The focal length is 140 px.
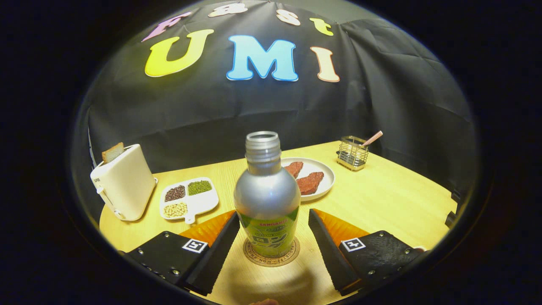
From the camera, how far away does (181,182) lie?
31.2 cm

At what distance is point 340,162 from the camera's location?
1.406ft

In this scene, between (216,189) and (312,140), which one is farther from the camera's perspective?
(312,140)

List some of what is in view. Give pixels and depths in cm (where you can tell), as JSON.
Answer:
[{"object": "pale wooden bench", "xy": [381, 203], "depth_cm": 23.2}, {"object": "bottle", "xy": [267, 199], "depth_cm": 9.5}, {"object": "wire caddy", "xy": [352, 153]}, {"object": "toaster", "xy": [125, 182]}, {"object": "round coaster", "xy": [272, 262], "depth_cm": 13.7}]

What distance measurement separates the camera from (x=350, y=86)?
69.0cm

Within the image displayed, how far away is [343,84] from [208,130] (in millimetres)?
797

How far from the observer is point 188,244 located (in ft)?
0.202

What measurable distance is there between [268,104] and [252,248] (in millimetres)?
536

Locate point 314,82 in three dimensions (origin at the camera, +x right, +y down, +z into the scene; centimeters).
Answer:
(19.5, -43.2, 57.5)

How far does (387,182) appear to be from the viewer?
300 millimetres

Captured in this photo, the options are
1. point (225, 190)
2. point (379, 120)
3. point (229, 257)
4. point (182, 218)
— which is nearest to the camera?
point (229, 257)

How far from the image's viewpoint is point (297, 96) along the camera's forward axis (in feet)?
1.845

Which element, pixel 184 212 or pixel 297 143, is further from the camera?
pixel 297 143

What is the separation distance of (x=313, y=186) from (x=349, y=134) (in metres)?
0.709

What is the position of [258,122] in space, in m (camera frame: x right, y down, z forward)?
(-0.067, -0.161, 0.524)

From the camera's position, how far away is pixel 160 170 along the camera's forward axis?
40.7 centimetres

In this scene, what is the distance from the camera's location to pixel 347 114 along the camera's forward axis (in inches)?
29.63

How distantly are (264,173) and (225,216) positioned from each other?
0.075 m
